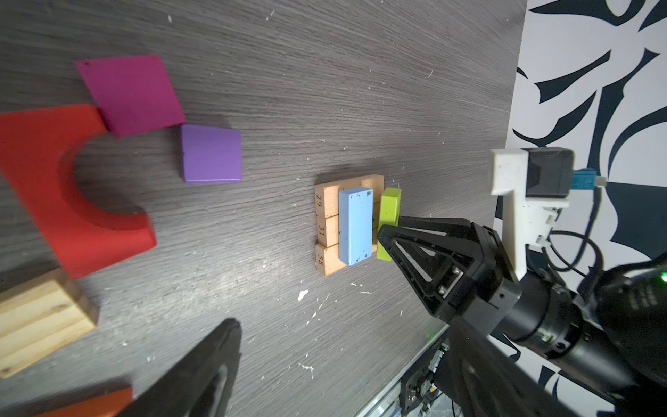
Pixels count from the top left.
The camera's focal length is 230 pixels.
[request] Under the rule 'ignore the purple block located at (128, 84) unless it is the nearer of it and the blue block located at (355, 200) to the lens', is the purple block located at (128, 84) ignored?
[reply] no
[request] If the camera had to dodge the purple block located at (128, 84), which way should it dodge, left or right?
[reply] right
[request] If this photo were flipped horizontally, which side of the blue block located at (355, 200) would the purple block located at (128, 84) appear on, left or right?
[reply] right
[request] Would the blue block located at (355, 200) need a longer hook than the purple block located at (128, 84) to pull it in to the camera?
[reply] yes
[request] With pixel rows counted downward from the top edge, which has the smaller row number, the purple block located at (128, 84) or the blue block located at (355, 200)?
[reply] the purple block
